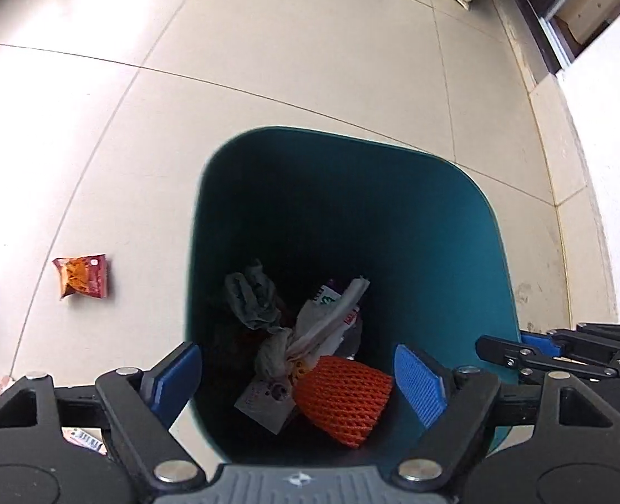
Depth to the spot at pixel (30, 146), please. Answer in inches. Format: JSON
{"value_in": 19.4}
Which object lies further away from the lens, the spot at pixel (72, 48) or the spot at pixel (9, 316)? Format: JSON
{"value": "spot at pixel (72, 48)"}
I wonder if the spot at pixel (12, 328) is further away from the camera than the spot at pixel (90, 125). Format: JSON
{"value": false}
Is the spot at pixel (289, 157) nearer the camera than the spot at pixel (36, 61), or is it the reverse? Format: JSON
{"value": "spot at pixel (289, 157)"}
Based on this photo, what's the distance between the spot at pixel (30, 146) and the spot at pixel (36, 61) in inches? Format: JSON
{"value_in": 8.0}
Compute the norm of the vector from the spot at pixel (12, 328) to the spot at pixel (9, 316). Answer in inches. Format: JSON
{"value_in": 0.6}
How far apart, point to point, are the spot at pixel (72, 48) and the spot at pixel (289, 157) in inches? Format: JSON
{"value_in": 22.8}
